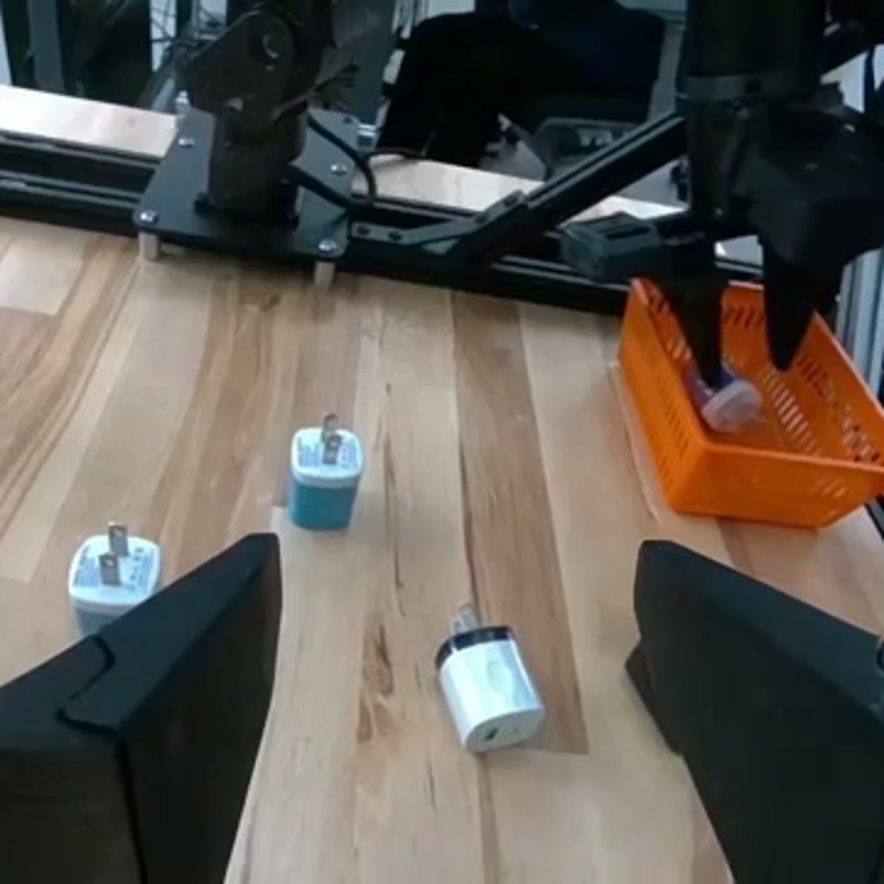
Ignoring sideways offset, the orange tray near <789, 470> is ahead of the fingertips along the tool axis by 24.6 centimeters.
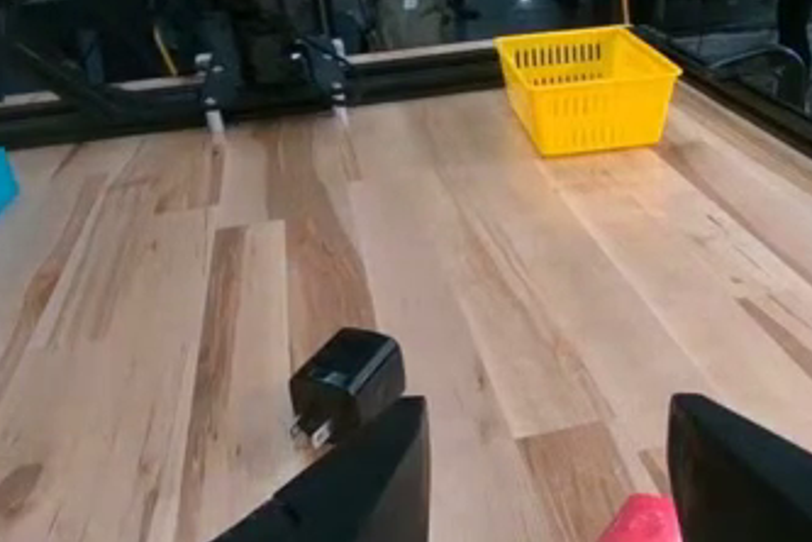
Ignoring sideways offset, the black plug near <345, 386> is ahead of the fingertips along the tool axis by 17.9 centimeters.
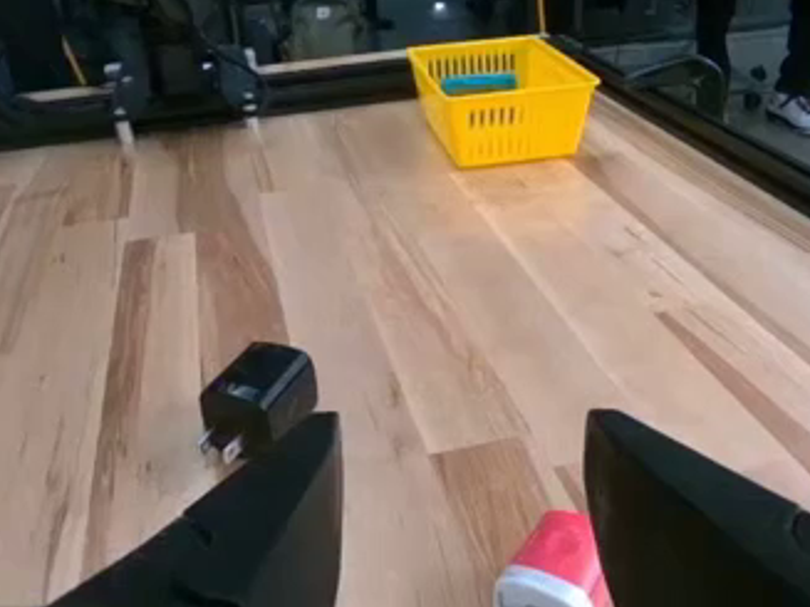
Ignoring sideways offset, the red-and-white plug near <553, 603> is ahead of the fingertips along the tool axis by 8.2 centimeters.
